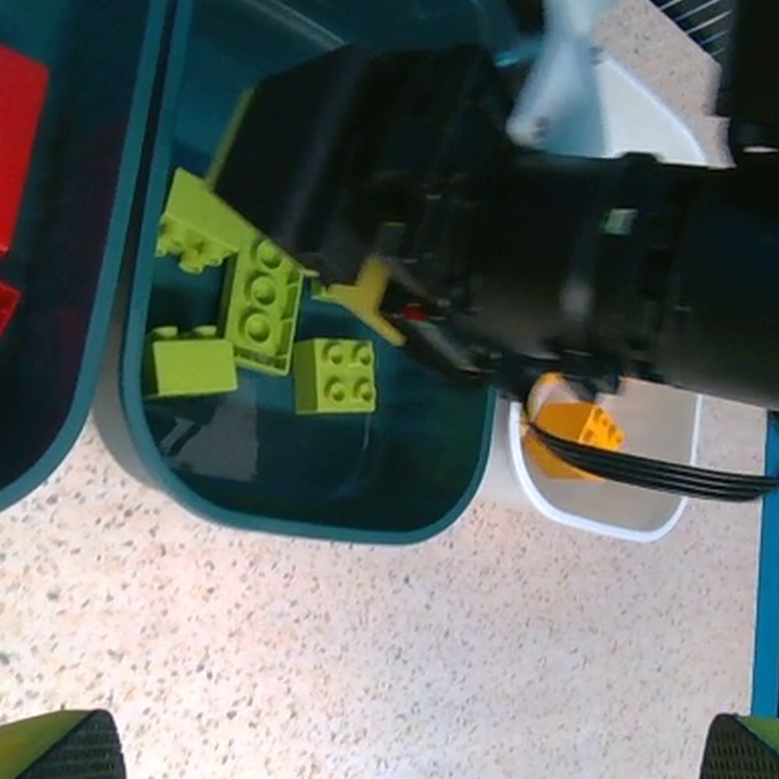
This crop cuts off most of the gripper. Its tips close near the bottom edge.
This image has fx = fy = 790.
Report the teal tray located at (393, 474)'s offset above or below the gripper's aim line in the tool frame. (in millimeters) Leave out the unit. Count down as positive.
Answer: +101
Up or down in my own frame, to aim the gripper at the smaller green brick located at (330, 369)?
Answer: down
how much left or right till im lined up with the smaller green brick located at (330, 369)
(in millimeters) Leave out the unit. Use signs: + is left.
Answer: +36
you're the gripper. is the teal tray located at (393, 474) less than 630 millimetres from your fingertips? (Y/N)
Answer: Y
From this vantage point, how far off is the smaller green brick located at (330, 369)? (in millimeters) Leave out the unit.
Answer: 343
